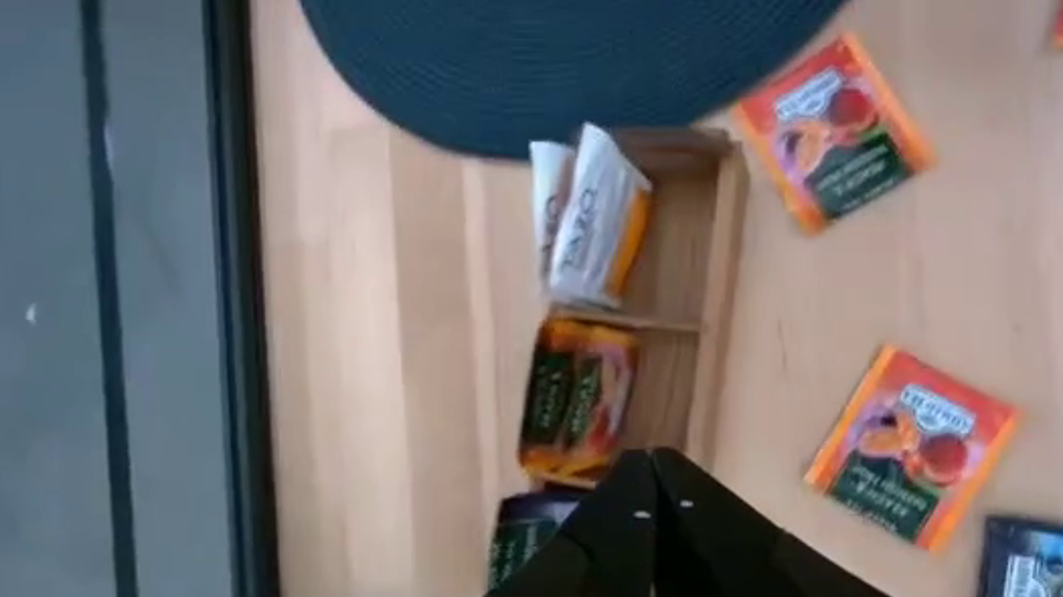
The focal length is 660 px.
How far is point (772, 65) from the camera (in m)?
0.322
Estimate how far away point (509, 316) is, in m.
0.365
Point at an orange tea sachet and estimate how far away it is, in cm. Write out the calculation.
Location: (908, 458)
Edges: (870, 520), (953, 378)
Size in pixels = √((953 − 870)² + (520 − 378)²) = 164 px
Actual size ≈ 7.5 cm
Distance from the camera = focal length × actual size ÷ size in pixels = 660 × 7.5 ÷ 164 = 30.2 cm
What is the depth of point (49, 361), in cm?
132.3
